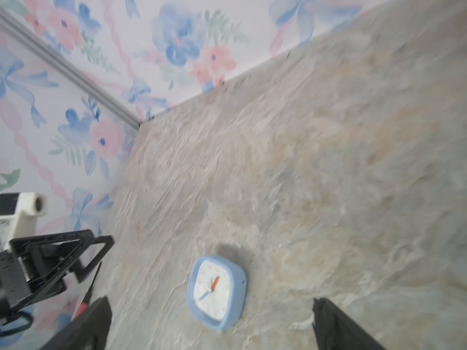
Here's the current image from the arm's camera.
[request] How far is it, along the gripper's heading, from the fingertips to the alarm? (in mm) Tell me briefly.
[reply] 177 mm more.
